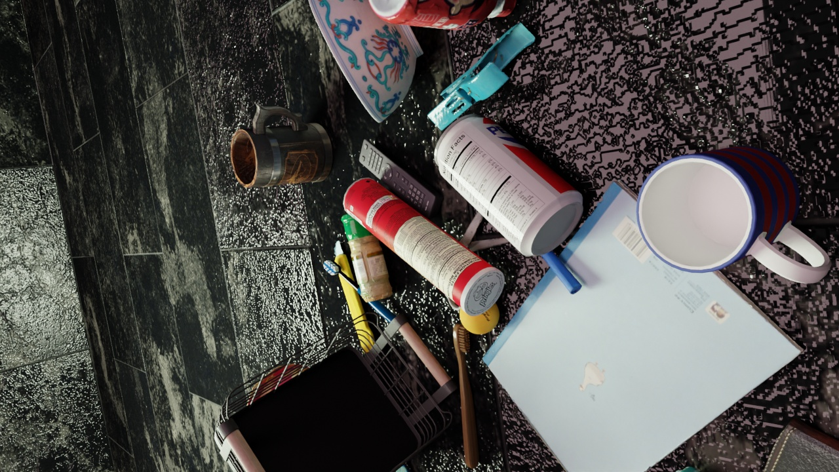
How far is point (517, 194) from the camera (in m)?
0.501
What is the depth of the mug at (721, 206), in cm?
38.9
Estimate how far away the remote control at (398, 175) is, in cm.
69.0
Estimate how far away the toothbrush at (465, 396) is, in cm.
66.5
